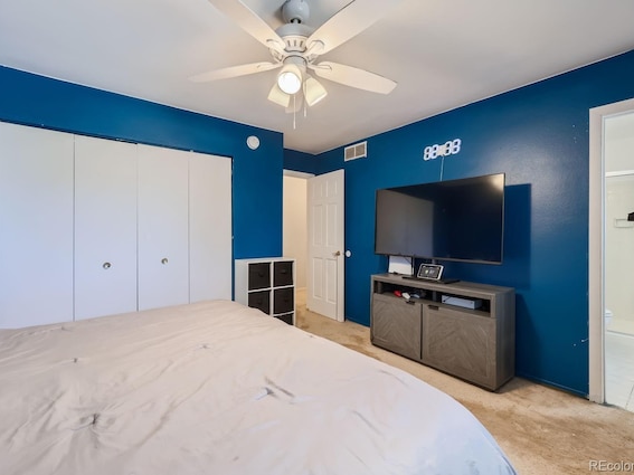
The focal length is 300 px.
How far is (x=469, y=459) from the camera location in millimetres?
822

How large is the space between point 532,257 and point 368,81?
2.03 m

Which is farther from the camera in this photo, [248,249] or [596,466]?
[248,249]

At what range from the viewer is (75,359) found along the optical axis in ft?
3.89

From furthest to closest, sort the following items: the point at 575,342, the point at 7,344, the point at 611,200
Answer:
the point at 611,200, the point at 575,342, the point at 7,344

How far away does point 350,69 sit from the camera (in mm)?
1700

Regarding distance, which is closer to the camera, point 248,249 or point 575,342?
point 575,342

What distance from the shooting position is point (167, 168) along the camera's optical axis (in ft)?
9.46

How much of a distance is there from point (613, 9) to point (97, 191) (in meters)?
3.74

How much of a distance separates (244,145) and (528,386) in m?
3.52

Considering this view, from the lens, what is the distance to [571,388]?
2.37 meters

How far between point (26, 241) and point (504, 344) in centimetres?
389

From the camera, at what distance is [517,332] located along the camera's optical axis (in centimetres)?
266

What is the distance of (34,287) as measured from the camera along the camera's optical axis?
7.43 ft

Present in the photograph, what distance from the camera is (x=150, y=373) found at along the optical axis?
1079mm

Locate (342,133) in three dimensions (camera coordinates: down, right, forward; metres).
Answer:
(-1.31, 0.31, 3.77)

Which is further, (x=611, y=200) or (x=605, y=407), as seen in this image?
(x=611, y=200)

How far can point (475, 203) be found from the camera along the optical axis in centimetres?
264

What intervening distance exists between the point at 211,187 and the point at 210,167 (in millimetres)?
217

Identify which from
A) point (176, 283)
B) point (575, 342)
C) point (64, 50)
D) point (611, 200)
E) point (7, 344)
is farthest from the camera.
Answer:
point (611, 200)

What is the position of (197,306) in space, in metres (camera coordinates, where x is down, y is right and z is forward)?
(0.48, -0.83, 2.02)

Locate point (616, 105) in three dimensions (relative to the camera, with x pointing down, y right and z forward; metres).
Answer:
(-0.92, 2.08, 2.18)

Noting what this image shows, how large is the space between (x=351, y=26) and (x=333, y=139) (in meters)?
2.71
